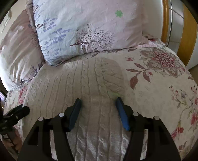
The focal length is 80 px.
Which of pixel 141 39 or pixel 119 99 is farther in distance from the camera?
pixel 141 39

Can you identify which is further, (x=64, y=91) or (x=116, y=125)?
(x=64, y=91)

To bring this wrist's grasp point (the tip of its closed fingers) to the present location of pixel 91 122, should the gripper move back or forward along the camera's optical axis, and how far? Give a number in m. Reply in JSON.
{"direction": "back", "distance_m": 0.028}

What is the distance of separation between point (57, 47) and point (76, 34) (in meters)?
0.079

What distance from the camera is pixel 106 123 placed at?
0.324 ft

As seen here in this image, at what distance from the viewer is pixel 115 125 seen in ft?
0.309

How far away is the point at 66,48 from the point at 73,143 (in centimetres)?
25.2

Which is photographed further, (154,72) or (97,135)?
(154,72)

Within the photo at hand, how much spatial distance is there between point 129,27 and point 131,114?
0.229 m

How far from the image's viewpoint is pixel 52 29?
0.544ft

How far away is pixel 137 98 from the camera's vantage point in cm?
13.6

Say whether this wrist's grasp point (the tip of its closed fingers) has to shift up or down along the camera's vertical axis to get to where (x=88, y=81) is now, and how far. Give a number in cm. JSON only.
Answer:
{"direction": "up", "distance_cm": 3.4}

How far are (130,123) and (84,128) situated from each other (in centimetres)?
6.7

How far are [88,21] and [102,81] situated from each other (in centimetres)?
16.7

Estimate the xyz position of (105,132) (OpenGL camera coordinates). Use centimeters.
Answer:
(0.9, -7.3, -8.8)

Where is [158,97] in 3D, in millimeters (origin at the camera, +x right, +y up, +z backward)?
(126, -36, -124)

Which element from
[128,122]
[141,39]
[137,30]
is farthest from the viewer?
[141,39]

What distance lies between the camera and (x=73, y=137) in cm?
8.3

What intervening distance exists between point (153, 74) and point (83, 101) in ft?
0.593

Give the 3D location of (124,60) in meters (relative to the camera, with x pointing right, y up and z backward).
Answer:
(0.075, 0.060, -0.212)

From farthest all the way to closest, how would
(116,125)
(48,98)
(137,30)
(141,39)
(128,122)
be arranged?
(141,39) > (137,30) > (48,98) > (116,125) > (128,122)

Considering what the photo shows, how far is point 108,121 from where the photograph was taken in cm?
10.0

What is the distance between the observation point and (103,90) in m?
0.138

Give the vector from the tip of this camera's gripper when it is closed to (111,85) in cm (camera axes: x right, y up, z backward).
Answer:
(2.3, 2.7, -1.8)

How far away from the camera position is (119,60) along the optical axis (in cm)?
21.6

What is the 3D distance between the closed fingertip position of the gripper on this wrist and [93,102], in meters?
0.011

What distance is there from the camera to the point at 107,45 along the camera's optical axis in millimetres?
224
